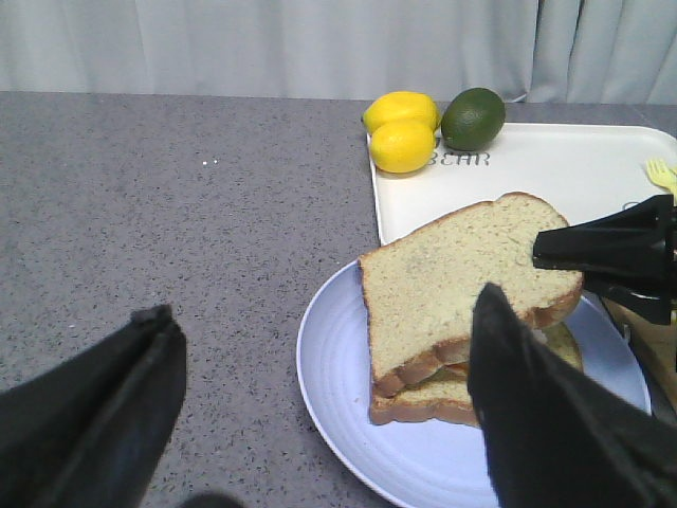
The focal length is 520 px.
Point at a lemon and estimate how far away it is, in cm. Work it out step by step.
Location: (403, 143)
Edges: (369, 146), (434, 146)
Size in the image = 434 - 369 = 65 px
Physical size ≈ 6.9 cm
Depth = focal length × physical size / size in the image = 520 × 6.9 / 65 = 55.2 cm
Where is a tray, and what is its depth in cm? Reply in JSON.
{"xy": [584, 168], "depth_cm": 59.4}
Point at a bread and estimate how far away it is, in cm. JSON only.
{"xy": [424, 279], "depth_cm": 34.6}
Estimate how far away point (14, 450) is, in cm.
6.2
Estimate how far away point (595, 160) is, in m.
0.609
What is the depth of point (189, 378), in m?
0.359
